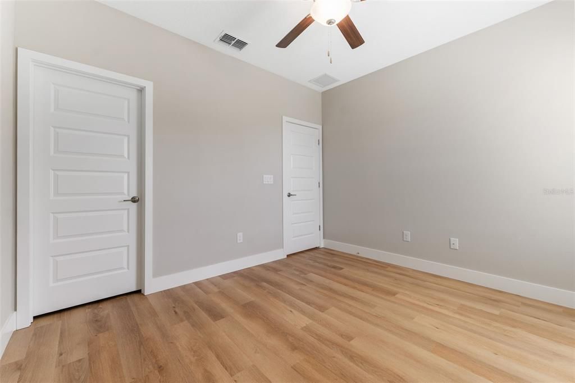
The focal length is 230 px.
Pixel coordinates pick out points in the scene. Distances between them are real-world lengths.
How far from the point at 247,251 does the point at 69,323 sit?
1.82m

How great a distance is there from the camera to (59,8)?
1986 millimetres

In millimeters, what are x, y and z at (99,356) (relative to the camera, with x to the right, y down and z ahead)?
(-1212, 1060, 1498)

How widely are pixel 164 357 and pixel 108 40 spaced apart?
2742 millimetres

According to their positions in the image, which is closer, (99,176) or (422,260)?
(99,176)

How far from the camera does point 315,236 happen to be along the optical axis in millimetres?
4168

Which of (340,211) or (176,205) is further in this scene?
(340,211)

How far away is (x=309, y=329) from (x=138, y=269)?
72.9 inches

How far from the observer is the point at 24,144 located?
183cm

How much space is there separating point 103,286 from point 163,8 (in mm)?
2730

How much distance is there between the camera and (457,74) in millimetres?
2748

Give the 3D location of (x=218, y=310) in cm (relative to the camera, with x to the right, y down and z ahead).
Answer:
(-61, 105, 205)

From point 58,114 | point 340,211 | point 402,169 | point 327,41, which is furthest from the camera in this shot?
point 340,211

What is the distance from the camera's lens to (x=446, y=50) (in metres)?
2.83

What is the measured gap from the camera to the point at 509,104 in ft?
7.97

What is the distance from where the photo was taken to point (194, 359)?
147 cm

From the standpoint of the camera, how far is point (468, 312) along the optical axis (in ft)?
6.60

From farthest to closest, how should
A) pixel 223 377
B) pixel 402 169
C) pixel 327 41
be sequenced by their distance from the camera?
pixel 402 169
pixel 327 41
pixel 223 377

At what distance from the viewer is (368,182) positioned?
11.9 feet

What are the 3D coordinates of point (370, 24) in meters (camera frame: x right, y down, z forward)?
(0.88, -1.76, 2.47)

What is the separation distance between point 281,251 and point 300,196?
38.1 inches

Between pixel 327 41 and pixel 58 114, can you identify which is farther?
pixel 327 41

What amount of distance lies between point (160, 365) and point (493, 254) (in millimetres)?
3239
